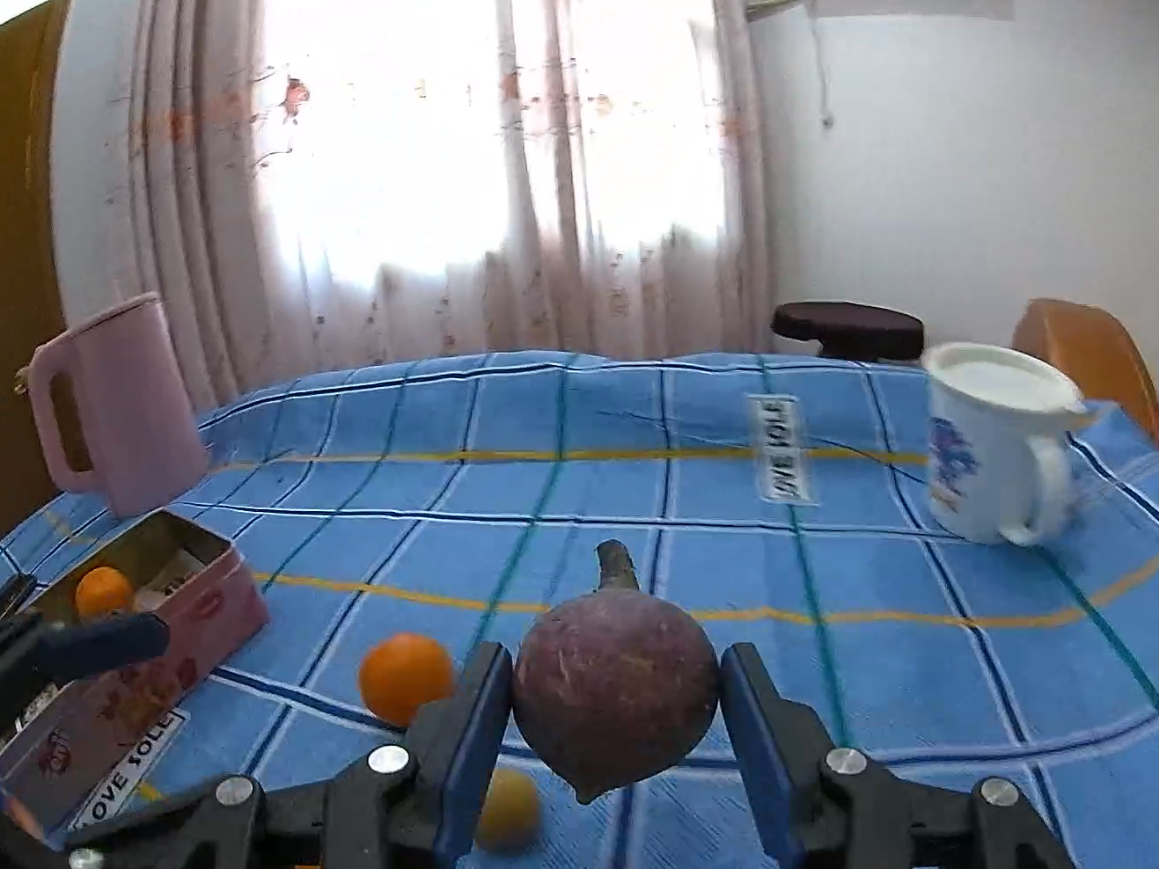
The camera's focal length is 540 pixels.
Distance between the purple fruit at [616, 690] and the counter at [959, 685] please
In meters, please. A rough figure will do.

0.17 m

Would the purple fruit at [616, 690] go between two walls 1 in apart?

no

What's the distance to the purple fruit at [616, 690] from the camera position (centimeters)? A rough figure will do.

10 cm

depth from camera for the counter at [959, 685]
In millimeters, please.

181 mm

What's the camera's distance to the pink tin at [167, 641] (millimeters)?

151 mm

